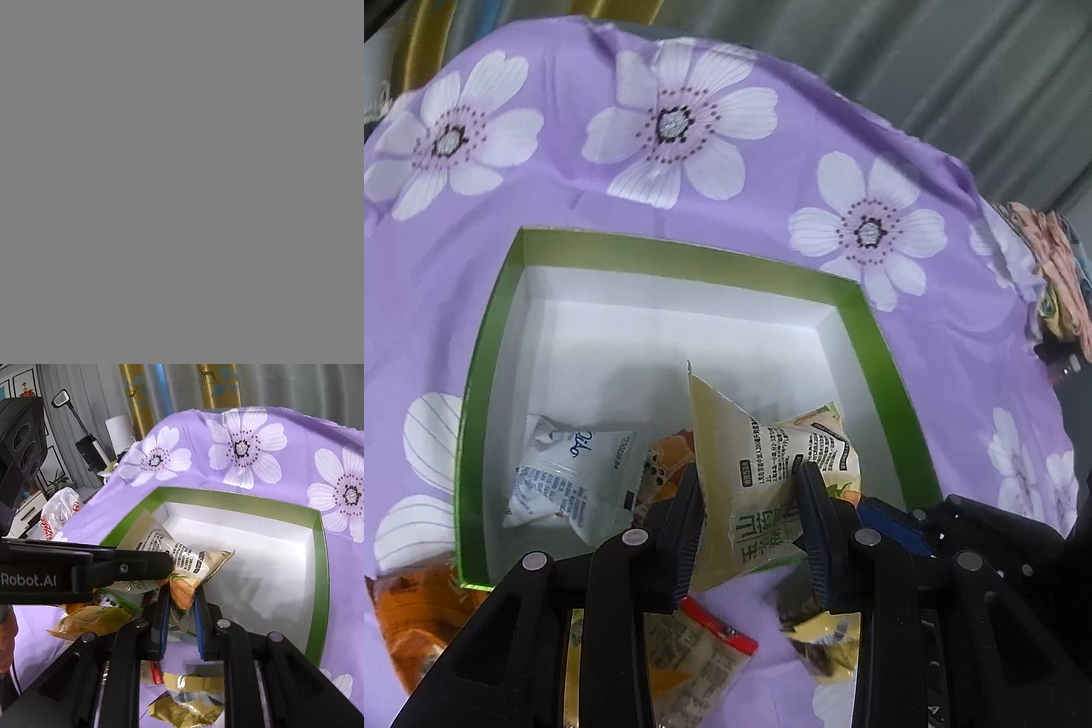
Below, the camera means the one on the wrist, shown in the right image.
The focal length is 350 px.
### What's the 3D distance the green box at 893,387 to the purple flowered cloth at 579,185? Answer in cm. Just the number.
40.2

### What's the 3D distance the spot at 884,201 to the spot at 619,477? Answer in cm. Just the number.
46.8

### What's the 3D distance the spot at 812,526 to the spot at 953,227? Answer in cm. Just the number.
53.6

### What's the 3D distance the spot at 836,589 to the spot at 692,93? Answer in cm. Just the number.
43.9

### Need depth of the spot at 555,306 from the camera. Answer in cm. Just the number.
23.8

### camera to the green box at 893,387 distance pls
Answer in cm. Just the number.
23.7

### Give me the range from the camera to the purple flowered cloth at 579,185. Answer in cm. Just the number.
35.1

